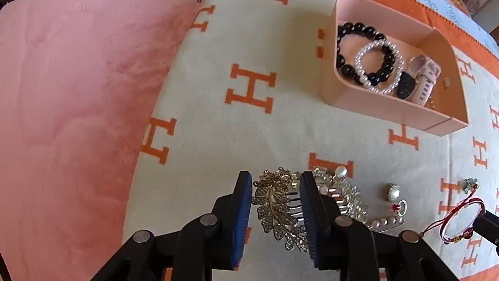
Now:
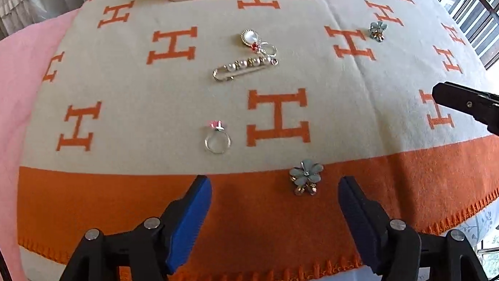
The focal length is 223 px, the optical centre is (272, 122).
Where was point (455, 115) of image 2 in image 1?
[480, 255]
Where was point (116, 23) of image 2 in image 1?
[254, 109]
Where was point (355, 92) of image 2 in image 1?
[434, 245]
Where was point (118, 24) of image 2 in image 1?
[258, 112]
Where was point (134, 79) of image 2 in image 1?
hidden
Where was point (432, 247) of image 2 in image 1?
on the gripper
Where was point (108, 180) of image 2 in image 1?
out of view
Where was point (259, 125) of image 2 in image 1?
hidden
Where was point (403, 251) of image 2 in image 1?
on the gripper
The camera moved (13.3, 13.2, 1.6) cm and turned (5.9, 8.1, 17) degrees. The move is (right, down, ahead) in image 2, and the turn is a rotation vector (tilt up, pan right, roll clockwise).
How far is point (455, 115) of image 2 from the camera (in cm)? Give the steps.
Same point in image 1: (480, 255)
Lens distortion: too large to triangulate
Depth by eye ~ 19.1 cm
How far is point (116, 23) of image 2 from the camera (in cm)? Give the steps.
Same point in image 1: (254, 109)
Lens distortion: too large to triangulate
Depth by eye ~ 19.0 cm
